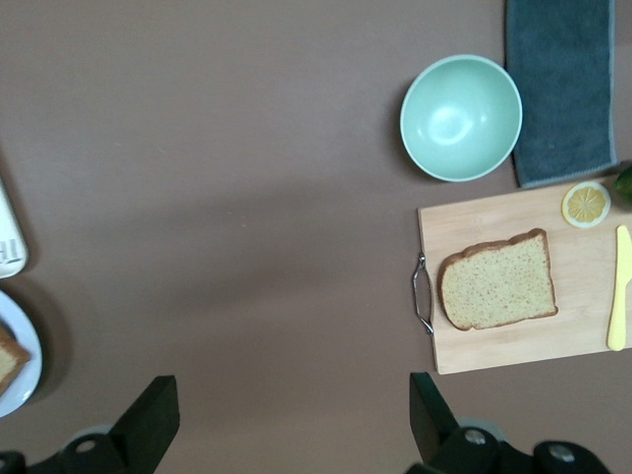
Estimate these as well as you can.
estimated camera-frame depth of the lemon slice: 48.5 cm.
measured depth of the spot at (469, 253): 49.7 cm.
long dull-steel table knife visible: False.
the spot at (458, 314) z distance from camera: 51.7 cm.
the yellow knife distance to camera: 50.9 cm.
